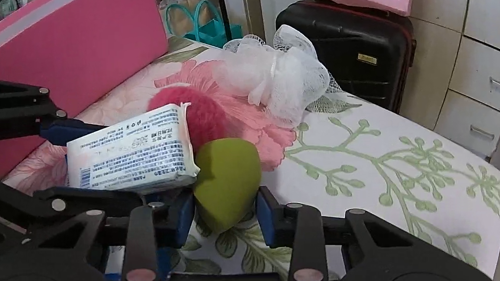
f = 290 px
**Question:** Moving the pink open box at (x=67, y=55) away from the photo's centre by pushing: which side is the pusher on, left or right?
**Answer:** Right.

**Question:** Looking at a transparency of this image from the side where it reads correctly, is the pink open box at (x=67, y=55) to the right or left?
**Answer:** Left.

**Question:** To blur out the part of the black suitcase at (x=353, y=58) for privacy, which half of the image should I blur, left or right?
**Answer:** Right.

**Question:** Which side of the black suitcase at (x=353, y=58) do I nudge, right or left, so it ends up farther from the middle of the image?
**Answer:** Left.

